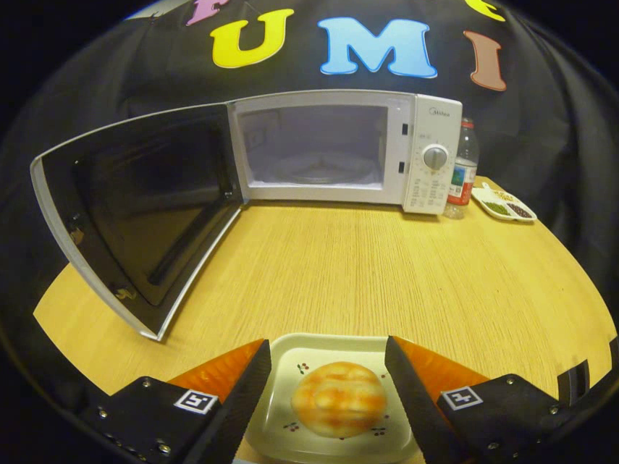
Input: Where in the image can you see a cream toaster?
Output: I can't spot any cream toaster.
